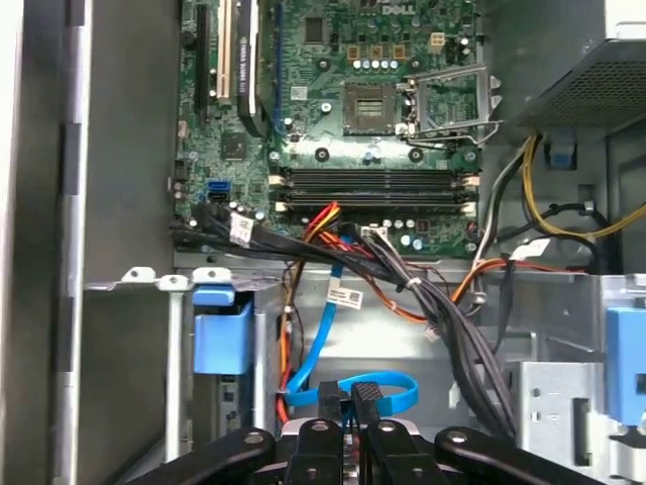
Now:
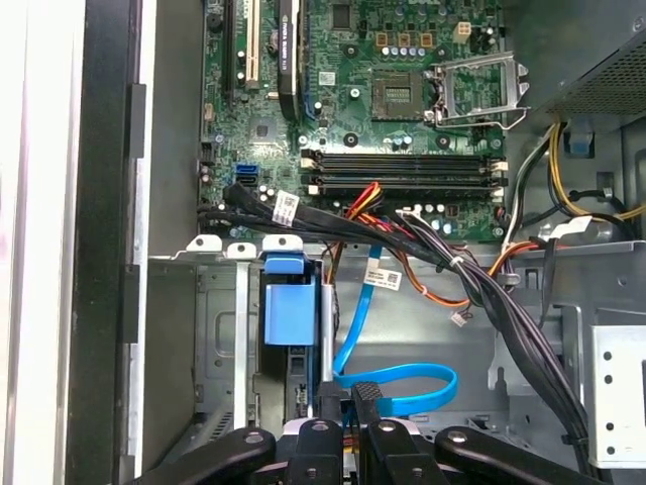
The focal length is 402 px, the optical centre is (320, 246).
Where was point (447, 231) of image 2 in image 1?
[418, 247]
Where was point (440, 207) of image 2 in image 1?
[410, 223]
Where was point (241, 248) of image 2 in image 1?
[173, 279]
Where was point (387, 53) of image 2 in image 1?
[358, 66]
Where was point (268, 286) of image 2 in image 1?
[198, 316]
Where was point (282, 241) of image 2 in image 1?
[211, 274]
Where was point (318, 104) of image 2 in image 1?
[288, 120]
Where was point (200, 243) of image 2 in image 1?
[134, 274]
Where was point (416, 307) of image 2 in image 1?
[388, 320]
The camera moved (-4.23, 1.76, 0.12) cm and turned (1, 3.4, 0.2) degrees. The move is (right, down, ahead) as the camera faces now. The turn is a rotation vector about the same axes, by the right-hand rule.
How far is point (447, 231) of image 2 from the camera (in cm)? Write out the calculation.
In image 1: (418, 247)
Lens distortion: small
Corrected for the turn = (418, 247) rotated by (-1, -3.4, -0.2) degrees = (393, 254)
Parallax in x = 393 - 447 = -54 px
Pixels from centre = 393 - 320 = 73 px
Depth = (focal length * move right - pixels from centre * move ahead) / parallax = (402 * (-4.23) - 73 * 0.12) / (-54) = (-1700.46 - 8.76) / (-54) = -1709.22 / (-54) = 31.7 cm
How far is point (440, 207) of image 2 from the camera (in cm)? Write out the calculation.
In image 1: (410, 223)
Lens distortion: small
Corrected for the turn = (410, 223) rotated by (-1, -3.4, -0.2) degrees = (385, 230)
Parallax in x = 385 - 440 = -55 px
Pixels from centre = 385 - 320 = 65 px
Depth = (focal length * move right - pixels from centre * move ahead) / parallax = (402 * (-4.23) - 65 * 0.12) / (-55) = (-1700.46 - 7.8) / (-55) = -1708.26 / (-55) = 31.1 cm
